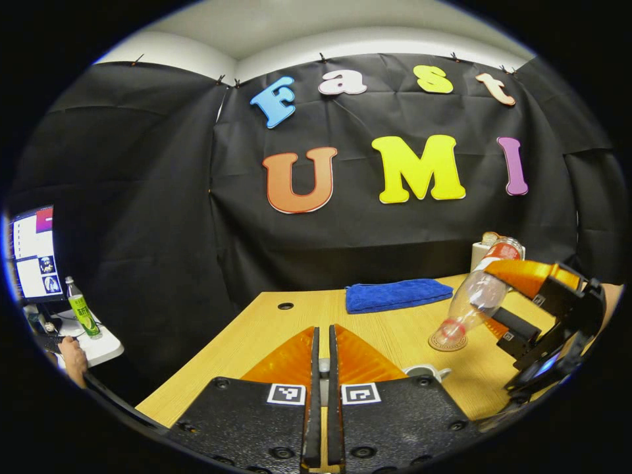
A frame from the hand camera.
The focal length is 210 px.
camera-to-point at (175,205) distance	663mm.
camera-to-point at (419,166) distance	653mm.
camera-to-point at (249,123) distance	833mm.
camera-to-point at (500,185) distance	563mm.
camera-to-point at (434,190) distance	645mm.
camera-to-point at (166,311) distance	570mm.
